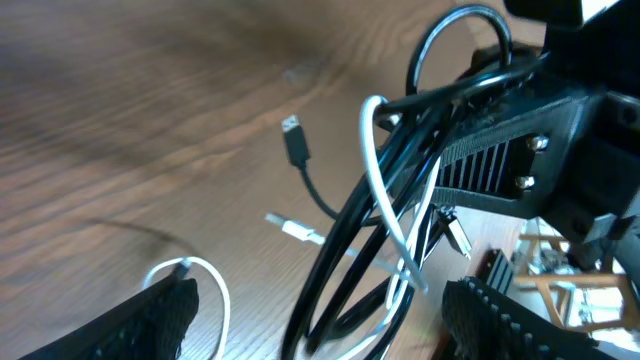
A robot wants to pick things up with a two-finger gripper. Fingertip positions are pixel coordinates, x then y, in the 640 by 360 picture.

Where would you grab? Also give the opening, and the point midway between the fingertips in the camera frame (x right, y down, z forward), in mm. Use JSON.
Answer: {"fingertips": [[280, 244], [291, 218]], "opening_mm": 31, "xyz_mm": [-38, 53, 343]}

